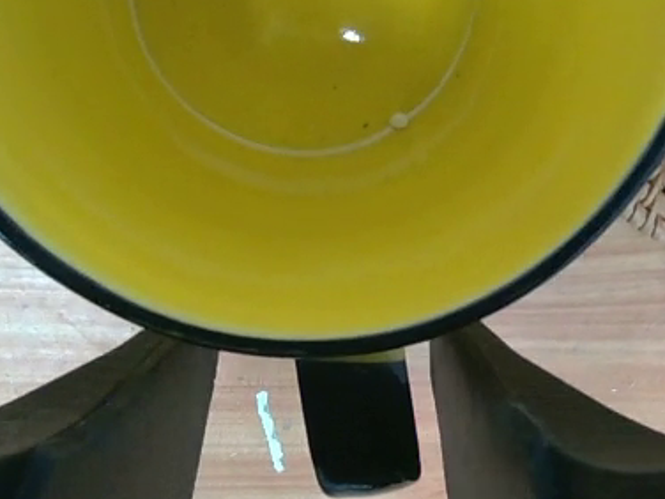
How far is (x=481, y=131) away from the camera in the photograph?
11.4 centimetres

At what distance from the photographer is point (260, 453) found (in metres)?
0.193

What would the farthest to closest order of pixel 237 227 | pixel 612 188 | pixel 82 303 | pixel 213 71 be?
pixel 82 303 → pixel 213 71 → pixel 237 227 → pixel 612 188

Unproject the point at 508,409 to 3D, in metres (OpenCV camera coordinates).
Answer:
(0.022, 0.020, 0.086)

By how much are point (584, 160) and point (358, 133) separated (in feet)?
0.223

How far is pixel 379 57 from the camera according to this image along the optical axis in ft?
0.468

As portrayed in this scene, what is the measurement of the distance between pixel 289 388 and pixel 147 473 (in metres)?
0.085

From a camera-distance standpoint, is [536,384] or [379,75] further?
[379,75]

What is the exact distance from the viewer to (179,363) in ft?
0.394

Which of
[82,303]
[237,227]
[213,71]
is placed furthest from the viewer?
[82,303]

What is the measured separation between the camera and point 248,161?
0.134 meters

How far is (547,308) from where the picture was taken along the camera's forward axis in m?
0.182

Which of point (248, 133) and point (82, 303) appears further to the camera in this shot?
point (82, 303)

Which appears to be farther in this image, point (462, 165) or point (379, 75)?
point (379, 75)

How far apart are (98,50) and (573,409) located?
0.094m

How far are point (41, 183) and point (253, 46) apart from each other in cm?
6.8

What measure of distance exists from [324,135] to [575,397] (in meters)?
0.076

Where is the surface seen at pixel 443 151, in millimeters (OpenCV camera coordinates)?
(20, -17, 120)

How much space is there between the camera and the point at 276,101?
5.61 inches

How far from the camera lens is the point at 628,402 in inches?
7.60

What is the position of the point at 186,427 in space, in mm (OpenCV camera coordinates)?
(-26, 32, 126)

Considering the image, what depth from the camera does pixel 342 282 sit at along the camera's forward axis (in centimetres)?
9.0

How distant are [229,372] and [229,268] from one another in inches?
3.87
